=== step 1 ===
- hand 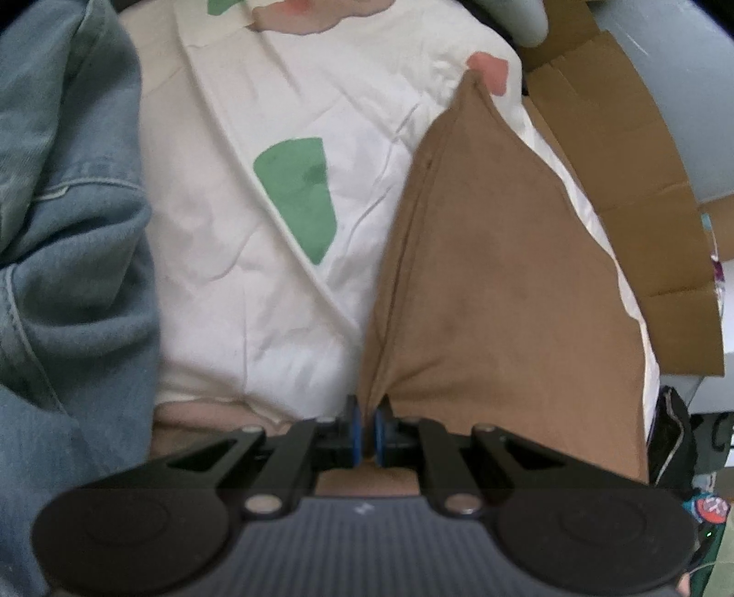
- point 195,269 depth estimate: 15.3cm
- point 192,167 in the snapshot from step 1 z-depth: 15.4cm
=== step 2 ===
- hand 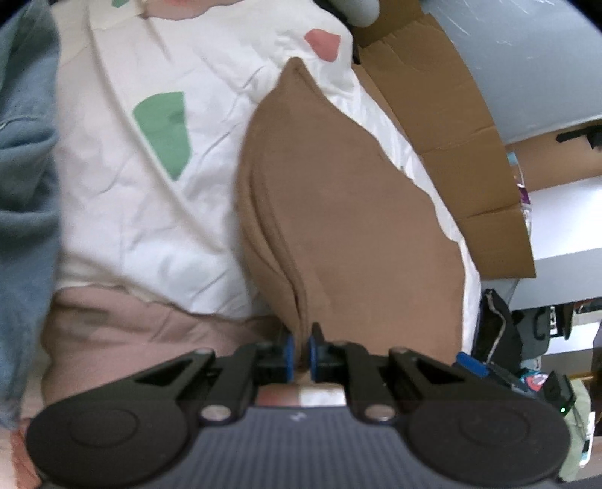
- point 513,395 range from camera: 5.4cm
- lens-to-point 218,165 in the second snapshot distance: 21.4cm
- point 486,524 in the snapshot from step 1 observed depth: 5.0cm
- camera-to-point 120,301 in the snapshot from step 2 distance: 15.5cm
